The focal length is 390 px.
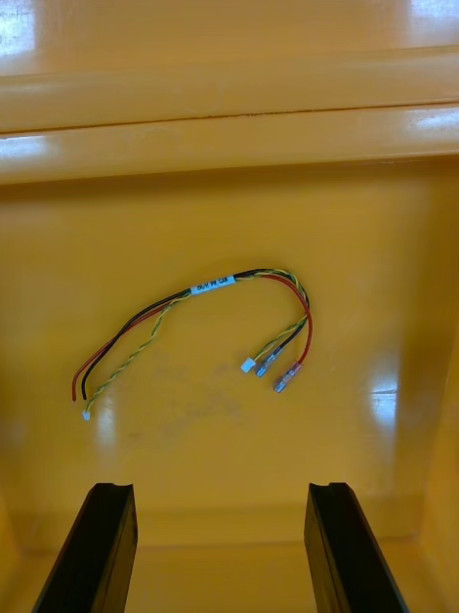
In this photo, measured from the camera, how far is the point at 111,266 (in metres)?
0.204

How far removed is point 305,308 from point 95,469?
177mm

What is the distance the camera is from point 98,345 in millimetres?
221

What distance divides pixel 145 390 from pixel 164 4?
0.639 feet

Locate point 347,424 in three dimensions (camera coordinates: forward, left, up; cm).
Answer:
(24.8, -7.5, -7.6)

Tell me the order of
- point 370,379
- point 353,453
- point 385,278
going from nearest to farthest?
point 385,278 → point 370,379 → point 353,453

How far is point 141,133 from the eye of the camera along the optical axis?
0.121 meters

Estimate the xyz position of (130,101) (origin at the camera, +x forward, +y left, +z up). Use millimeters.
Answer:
(118, 31, 63)

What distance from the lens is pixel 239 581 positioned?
0.887 feet

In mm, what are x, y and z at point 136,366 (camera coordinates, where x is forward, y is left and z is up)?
(227, 55, -35)

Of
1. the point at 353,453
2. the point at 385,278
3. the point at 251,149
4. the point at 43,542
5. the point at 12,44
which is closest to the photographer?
the point at 251,149

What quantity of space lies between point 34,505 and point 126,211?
0.223 meters

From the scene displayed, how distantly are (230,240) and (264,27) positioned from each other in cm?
9.4

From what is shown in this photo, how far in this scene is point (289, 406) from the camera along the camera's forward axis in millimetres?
241

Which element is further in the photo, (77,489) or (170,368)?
(77,489)

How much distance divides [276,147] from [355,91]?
0.029 meters

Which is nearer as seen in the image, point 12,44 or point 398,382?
point 12,44

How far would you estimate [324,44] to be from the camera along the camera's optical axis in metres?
0.168

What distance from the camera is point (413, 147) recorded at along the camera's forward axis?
0.126 meters

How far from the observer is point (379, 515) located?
0.280 meters

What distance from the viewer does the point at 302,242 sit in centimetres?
20.2

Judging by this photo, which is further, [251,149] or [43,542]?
[43,542]
